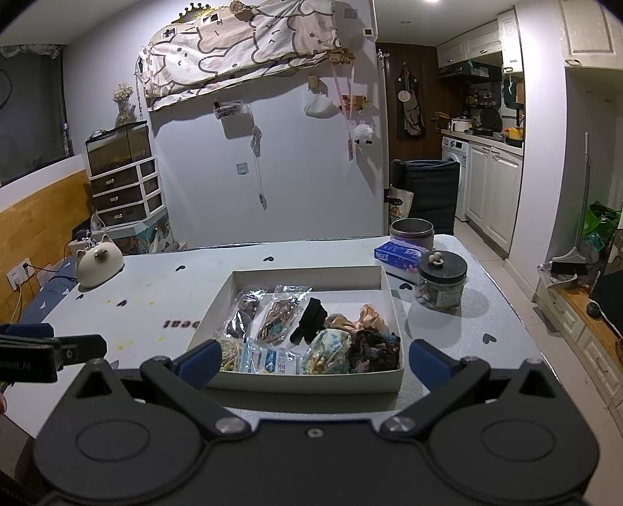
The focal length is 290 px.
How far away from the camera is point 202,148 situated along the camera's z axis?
1.260 m

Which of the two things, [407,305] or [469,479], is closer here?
[469,479]

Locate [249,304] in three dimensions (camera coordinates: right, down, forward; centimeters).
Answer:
(-14.0, 6.9, 58.0)

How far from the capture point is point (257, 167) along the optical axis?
4.311 ft

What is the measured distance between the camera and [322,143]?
124.4 cm

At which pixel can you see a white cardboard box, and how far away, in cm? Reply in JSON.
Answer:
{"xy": [307, 274], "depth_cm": 59.8}

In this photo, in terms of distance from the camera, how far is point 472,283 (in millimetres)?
571

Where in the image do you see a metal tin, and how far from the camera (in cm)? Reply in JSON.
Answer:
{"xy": [412, 231], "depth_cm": 71.0}

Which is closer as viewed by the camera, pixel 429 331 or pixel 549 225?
pixel 429 331

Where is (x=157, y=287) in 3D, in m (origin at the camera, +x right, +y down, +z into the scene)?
(-0.421, 0.043, 0.675)

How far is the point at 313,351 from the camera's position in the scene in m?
0.404

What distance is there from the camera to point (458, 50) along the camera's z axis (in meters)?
2.005

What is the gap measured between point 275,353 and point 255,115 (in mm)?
1151

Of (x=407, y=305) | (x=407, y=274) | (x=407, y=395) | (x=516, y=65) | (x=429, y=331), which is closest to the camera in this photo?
(x=407, y=395)

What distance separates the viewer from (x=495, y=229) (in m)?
2.067

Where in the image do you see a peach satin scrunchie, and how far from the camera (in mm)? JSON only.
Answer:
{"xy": [364, 317], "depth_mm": 466}

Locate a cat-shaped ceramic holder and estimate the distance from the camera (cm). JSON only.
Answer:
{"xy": [97, 262], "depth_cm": 69.1}

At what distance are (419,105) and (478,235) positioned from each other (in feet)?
5.561

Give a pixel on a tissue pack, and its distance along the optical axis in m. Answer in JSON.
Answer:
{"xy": [397, 255], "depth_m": 0.597}

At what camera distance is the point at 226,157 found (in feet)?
4.225

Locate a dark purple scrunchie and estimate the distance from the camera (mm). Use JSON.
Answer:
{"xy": [373, 348], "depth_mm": 378}

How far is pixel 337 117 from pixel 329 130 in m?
0.072

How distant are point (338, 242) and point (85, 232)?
1.372m
